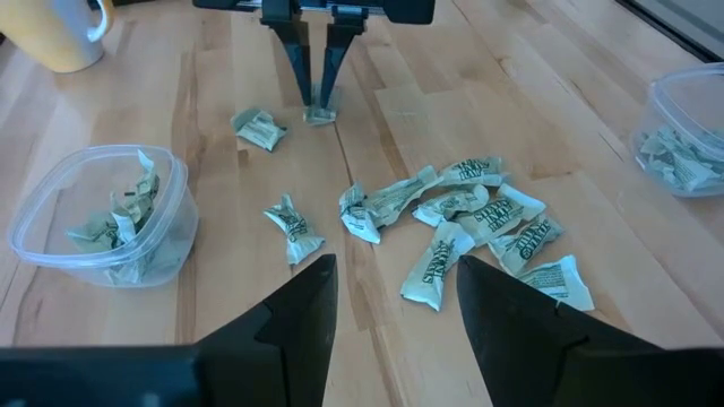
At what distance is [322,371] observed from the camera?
86 millimetres

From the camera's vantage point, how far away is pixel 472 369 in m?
0.201

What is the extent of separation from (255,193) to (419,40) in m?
0.252

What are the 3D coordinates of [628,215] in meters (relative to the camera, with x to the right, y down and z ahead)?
(0.185, 0.006, 0.255)

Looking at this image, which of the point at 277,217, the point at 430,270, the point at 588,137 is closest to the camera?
the point at 430,270

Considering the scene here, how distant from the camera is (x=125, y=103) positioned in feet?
1.167

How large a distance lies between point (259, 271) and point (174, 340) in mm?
63

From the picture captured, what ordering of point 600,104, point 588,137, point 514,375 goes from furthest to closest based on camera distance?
point 600,104 > point 588,137 > point 514,375

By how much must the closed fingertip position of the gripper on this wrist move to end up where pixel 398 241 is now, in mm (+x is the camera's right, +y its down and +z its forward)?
(13, 4, 142)

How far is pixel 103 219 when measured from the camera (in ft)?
0.758

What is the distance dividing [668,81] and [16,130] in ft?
1.797

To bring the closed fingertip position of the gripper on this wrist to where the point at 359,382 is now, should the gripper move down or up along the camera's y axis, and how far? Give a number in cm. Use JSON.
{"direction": "down", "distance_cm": 7.7}

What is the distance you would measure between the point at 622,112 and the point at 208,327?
369 millimetres

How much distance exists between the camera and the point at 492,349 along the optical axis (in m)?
0.083

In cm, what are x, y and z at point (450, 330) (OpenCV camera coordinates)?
(5.0, 7.2, 21.4)

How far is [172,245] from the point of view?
247 millimetres

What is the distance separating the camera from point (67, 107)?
1.168ft

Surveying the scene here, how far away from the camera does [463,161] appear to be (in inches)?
11.50

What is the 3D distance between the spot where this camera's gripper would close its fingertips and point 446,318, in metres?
0.124

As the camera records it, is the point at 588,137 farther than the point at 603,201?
Yes

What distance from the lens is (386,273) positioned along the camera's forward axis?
0.238 m

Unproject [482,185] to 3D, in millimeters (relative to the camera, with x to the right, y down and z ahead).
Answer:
(82, -15, 257)

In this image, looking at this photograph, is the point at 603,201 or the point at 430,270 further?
the point at 603,201

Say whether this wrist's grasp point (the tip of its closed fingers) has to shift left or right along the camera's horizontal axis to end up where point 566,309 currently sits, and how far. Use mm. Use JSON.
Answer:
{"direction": "right", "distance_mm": 29}

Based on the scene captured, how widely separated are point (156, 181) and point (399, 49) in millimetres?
279

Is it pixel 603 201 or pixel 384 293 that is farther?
pixel 603 201

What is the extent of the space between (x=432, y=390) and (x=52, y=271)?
0.262 meters
